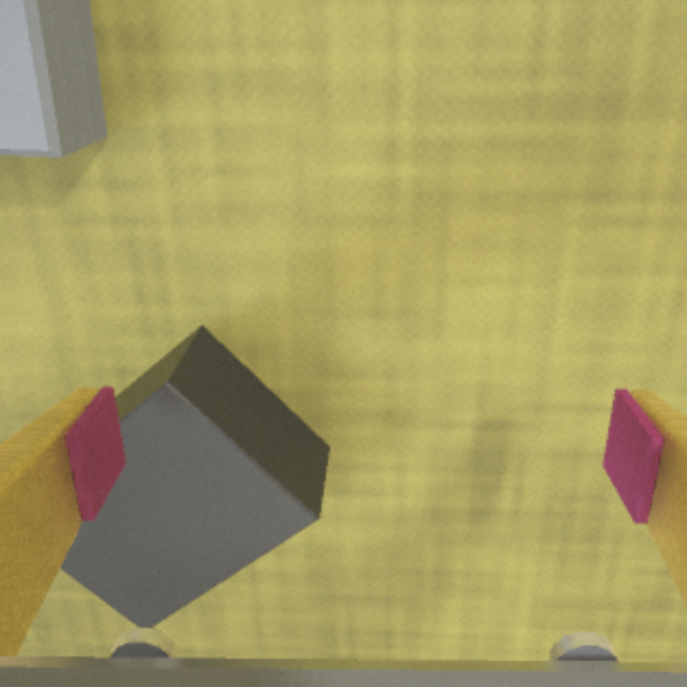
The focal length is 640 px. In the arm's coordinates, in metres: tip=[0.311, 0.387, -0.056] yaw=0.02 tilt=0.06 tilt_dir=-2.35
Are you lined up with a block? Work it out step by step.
Block: pixel (198, 484)
Going straight down, the gripper lands at: (370, 336)
Gap right in the picture ≈ -0.031 m
Gap up in the picture ≈ -0.020 m
Picture right, in the arm's axes = (cos(yaw), sin(yaw)) = (cos(0.02), sin(0.02)) = (1.000, 0.020)
Picture up, in the arm's axes = (-sin(yaw), cos(yaw)) = (-0.020, 1.000)
Move = gap right × picture right + gap up × picture up = -0.031 × (1.000, 0.020) + (-0.020) × (-0.020, 1.000) = (-0.031, -0.021) m
Target = tip + move = (0.311, 0.387) + (-0.031, -0.021) = (0.280, 0.366) m
Length of the move = √((-0.031)² + (-0.021)²) = 0.037 m
Lined up (within 0.02 m)? 0.037 ≥ 0.02, so no
